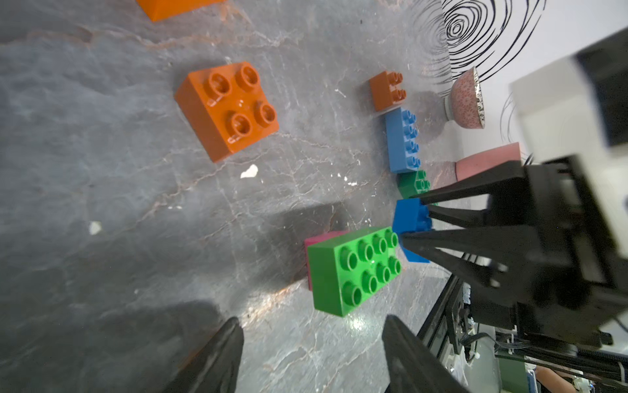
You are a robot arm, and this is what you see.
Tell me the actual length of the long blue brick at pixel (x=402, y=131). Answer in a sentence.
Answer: Judging from the image, the long blue brick at pixel (x=402, y=131) is about 66 millimeters long.
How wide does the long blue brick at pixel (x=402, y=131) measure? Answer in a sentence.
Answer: The width of the long blue brick at pixel (x=402, y=131) is 30 millimeters.
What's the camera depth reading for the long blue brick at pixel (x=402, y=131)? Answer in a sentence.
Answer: The depth of the long blue brick at pixel (x=402, y=131) is 235 millimeters.
